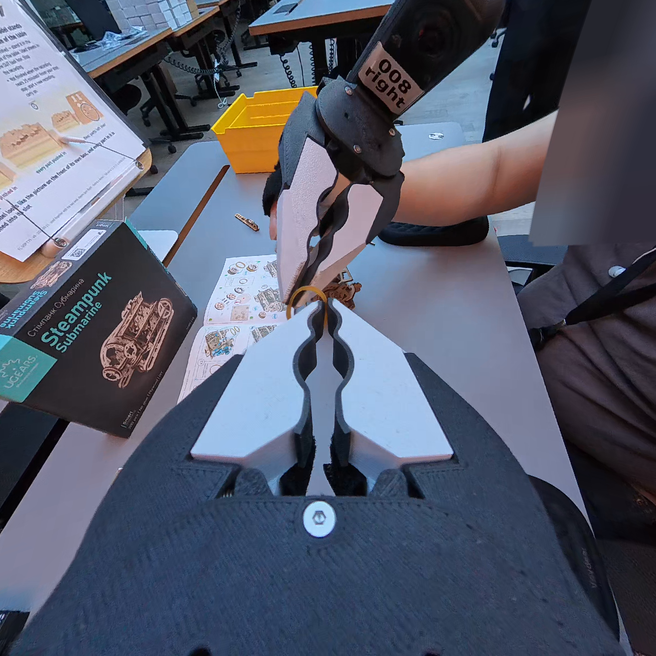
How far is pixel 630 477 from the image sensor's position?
0.34 m

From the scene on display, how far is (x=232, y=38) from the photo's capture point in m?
3.53

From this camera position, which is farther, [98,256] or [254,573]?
[98,256]

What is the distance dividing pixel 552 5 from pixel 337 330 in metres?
1.40

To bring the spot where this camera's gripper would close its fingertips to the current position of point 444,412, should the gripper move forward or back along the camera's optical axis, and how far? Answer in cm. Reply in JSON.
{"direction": "back", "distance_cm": 7.8}

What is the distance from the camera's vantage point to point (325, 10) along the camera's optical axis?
135.1 centimetres

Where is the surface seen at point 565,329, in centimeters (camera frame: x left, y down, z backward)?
(-30.5, 0.2, -35.3)

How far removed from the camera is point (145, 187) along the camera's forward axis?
7.888 ft

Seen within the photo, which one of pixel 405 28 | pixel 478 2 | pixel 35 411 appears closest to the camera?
pixel 478 2

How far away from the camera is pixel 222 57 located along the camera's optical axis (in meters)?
3.62

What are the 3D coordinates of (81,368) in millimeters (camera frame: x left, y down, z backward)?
(241, 39, -269)

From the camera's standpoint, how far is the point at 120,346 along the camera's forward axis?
0.31 m

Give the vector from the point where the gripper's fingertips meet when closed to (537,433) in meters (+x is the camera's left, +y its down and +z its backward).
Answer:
(-0.219, 0.124, -0.134)

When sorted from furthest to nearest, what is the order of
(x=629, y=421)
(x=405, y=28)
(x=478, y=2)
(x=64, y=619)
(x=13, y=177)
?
(x=13, y=177), (x=629, y=421), (x=405, y=28), (x=478, y=2), (x=64, y=619)

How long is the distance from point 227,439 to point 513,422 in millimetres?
327

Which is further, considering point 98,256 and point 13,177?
point 13,177

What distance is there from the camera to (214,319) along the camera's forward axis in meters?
0.42

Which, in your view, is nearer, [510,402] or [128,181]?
[510,402]

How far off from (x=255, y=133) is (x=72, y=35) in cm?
608.1

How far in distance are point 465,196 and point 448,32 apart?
0.27 metres

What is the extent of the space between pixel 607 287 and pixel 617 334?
5.3 centimetres

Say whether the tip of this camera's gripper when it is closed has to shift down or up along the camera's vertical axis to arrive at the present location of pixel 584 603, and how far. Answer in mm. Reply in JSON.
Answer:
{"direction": "down", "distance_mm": 58}

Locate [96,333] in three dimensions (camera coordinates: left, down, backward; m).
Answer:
(0.236, 0.006, -0.280)

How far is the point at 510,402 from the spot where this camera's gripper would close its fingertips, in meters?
0.27

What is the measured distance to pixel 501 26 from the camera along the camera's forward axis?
108.2 cm

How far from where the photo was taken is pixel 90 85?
41.4 centimetres

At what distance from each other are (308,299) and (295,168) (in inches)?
3.03
